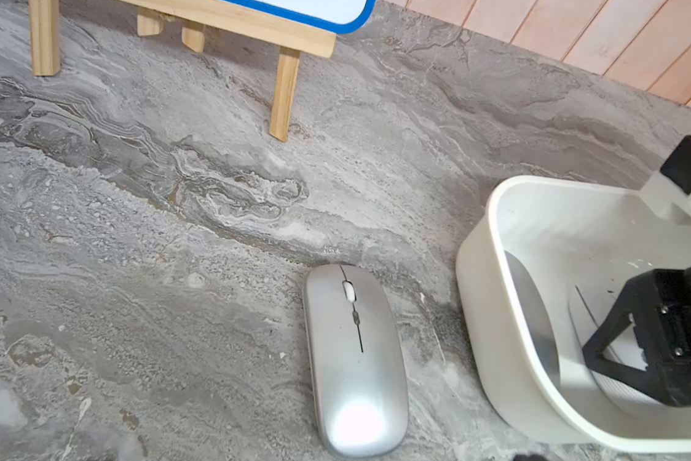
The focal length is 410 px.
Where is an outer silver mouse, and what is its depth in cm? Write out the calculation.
Position in the image: (358, 365)
Endpoints: (311, 364), (401, 354)
Size in pixels = √((401 − 311)² + (364 − 354)²) = 91 px
Physical size ≈ 5.4 cm
Distance = focal length × physical size ÷ size in pixels = 410 × 5.4 ÷ 91 = 24.3 cm
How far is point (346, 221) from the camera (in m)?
0.311
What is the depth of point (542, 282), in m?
0.319
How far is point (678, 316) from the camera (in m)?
0.215
